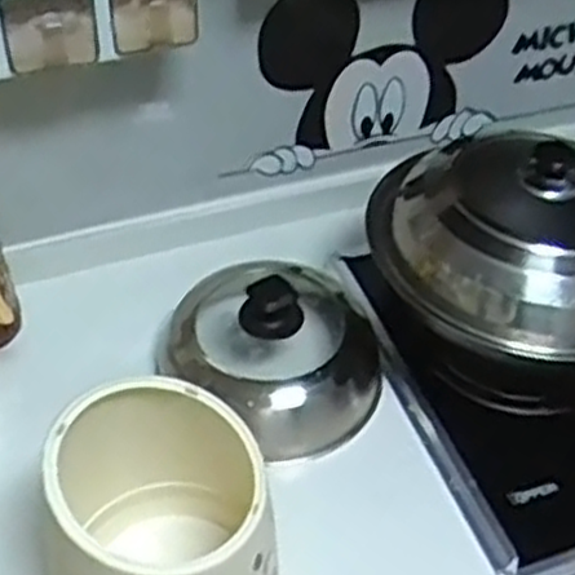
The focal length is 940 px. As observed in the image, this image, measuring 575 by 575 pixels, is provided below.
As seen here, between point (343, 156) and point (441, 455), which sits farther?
point (343, 156)

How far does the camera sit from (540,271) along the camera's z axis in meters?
0.783

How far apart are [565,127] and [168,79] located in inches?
21.05

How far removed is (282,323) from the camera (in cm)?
88.5

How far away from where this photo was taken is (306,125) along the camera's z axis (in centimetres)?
103.2

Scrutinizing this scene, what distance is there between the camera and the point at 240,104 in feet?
3.279

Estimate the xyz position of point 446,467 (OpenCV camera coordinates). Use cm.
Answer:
(14.7, 16.6, 88.1)

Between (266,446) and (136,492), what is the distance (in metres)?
0.136

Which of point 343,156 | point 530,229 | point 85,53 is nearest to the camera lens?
point 85,53

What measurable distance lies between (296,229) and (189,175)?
0.143 m

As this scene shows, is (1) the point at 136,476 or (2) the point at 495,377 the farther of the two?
(2) the point at 495,377

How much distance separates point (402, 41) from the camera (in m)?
1.002

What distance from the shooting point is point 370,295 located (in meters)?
1.014

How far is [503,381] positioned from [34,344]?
480 millimetres

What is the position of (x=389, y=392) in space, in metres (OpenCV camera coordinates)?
(0.100, 0.103, 0.936)

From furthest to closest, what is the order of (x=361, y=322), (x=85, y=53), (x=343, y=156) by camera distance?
(x=343, y=156), (x=361, y=322), (x=85, y=53)

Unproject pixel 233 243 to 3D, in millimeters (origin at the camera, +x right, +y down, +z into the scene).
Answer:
(-63, -51, 1089)

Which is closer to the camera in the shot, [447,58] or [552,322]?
[552,322]

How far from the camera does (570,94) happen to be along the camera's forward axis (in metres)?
1.143

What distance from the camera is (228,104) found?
1002 mm

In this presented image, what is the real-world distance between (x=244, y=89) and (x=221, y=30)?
0.237ft

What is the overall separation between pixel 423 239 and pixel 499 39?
0.328m

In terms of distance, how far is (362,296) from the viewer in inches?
40.27
